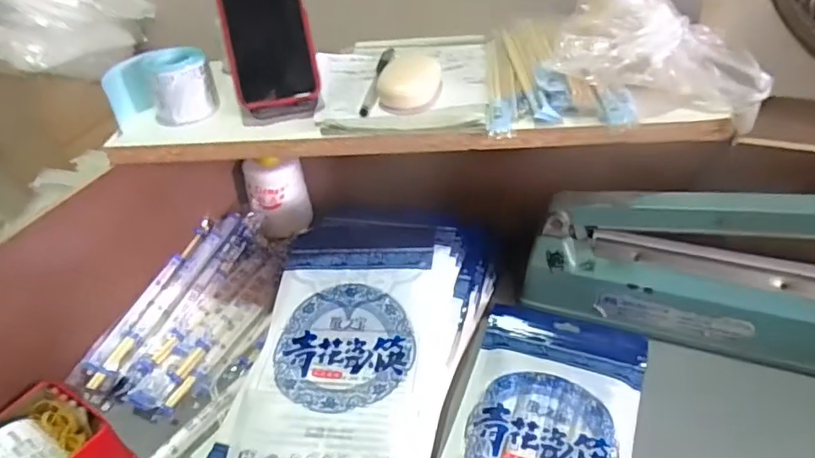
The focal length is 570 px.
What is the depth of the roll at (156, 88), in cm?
56.6
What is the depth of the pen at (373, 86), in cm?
59.0
